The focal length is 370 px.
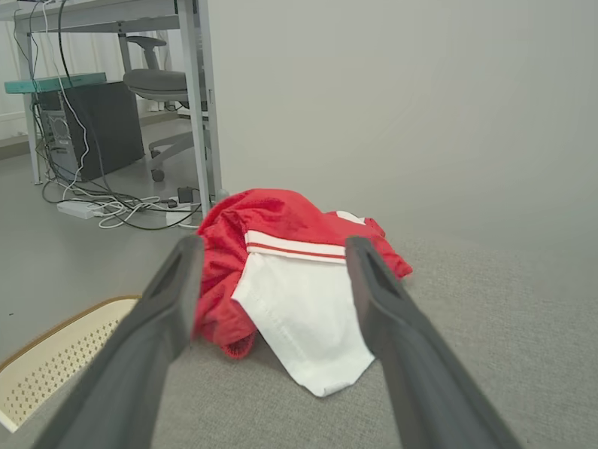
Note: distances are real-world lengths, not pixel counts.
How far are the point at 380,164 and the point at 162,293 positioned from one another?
2.433 ft

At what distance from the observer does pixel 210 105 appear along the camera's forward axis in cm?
92.5

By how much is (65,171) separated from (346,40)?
63.97 inches

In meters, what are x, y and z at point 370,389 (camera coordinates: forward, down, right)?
(0.262, 0.117, 0.051)

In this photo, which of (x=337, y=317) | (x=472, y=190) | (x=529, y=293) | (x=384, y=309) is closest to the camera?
(x=384, y=309)

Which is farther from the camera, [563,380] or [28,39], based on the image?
[28,39]

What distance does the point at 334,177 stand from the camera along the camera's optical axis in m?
0.843

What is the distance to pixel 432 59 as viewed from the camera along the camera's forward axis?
662 mm

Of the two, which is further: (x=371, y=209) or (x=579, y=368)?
(x=371, y=209)

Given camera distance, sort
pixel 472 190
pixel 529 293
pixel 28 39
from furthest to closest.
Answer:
pixel 28 39 → pixel 472 190 → pixel 529 293

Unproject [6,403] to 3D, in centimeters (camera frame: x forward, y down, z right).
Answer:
(54.5, 28.0, -45.6)

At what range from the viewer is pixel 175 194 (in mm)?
1620

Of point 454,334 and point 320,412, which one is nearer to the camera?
point 320,412

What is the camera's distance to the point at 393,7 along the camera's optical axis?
2.164 feet

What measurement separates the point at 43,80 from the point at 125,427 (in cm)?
188.3

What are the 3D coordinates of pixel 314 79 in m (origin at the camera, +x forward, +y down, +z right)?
(0.775, -0.305, 0.034)

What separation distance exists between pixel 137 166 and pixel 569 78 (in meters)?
1.922

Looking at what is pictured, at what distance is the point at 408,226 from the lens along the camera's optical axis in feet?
2.625

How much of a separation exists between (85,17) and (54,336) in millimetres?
1130

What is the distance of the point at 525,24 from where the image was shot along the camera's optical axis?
584 millimetres

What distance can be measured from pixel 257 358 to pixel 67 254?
118.6 cm

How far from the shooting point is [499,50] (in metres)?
0.613

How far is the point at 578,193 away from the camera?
25.11 inches
